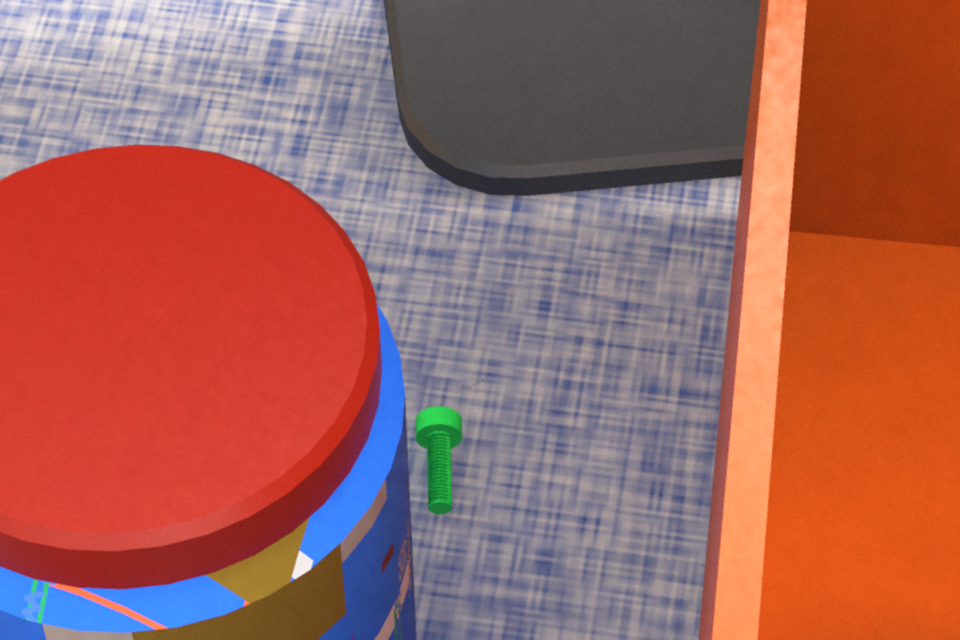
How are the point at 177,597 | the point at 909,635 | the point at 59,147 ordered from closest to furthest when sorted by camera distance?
the point at 177,597 < the point at 909,635 < the point at 59,147

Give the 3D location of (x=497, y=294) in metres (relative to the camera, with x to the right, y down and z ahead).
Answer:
(0.004, -0.005, 0.586)

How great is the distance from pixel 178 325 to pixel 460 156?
0.546 ft

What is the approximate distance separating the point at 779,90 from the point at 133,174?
12.1 centimetres

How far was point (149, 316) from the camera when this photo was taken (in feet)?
1.45

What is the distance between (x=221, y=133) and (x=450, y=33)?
0.184ft

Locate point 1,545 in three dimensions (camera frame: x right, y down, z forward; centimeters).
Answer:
(-7.3, 3.5, 42.2)

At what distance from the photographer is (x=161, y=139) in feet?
2.01

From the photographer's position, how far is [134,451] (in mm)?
425

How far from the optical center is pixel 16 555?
0.42 meters

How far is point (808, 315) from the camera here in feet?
1.90

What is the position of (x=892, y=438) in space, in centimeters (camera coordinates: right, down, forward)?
(8.4, 2.4, 55.9)

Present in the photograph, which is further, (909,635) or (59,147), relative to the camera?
(59,147)

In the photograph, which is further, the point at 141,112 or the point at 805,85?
the point at 141,112

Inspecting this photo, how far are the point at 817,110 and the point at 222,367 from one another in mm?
174

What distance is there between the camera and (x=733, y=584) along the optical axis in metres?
0.34

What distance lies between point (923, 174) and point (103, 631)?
0.22 metres

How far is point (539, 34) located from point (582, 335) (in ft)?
0.26

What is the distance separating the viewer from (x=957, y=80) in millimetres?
548

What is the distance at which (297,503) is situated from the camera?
42.7 cm

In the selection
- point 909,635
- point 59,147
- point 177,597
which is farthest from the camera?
point 59,147

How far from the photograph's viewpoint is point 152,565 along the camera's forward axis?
0.42m

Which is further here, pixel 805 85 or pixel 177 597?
pixel 805 85
